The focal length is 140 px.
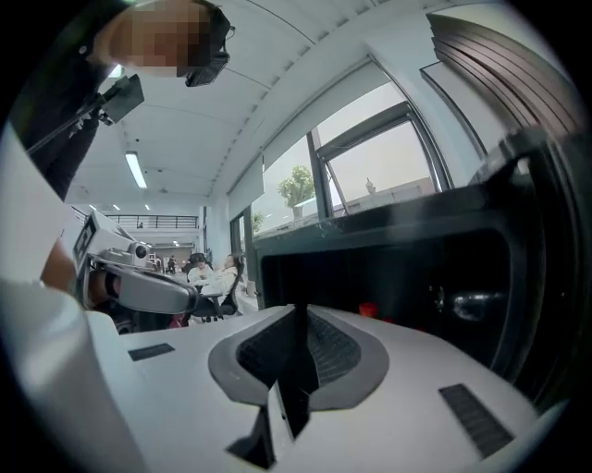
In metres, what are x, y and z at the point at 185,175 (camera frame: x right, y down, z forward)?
(-2.363, -1.281, 2.365)

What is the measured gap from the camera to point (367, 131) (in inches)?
33.92

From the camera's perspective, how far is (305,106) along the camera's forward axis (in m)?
1.188

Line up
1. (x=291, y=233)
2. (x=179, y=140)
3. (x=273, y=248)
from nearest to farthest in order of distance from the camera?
(x=291, y=233) → (x=273, y=248) → (x=179, y=140)

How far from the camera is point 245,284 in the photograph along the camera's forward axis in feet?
7.089

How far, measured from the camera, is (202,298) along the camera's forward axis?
1.343 meters

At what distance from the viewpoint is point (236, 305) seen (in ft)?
5.187

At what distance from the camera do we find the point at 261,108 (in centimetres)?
136.5

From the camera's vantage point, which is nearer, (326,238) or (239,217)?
(326,238)

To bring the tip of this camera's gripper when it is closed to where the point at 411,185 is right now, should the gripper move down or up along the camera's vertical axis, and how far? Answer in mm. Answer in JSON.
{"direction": "up", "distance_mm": 407}

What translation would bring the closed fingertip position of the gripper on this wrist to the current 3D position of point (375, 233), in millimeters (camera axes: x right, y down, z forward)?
(76, -55, 8)

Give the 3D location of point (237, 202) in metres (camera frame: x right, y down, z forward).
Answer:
(-1.158, -0.633, 2.551)

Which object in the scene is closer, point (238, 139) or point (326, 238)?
point (326, 238)

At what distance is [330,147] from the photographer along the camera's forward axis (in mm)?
1090

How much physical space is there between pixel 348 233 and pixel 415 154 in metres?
1.125

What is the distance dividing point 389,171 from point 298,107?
47.63 inches

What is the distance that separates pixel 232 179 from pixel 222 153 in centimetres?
54.1

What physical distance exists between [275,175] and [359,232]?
1.930m

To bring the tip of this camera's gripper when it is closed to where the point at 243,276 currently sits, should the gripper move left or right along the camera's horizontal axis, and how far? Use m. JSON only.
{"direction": "left", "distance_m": 0.891}

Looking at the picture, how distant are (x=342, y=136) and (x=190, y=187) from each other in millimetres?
3522

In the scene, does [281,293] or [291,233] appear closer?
[291,233]

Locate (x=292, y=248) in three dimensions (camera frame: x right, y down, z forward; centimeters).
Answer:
(-0.6, 1.9, 19.4)

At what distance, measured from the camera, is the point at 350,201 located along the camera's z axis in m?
1.162

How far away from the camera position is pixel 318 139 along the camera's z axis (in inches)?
47.78

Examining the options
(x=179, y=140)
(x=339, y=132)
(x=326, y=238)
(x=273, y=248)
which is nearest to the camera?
(x=326, y=238)

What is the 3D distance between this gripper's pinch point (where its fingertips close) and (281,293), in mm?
173

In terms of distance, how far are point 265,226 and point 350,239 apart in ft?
6.629
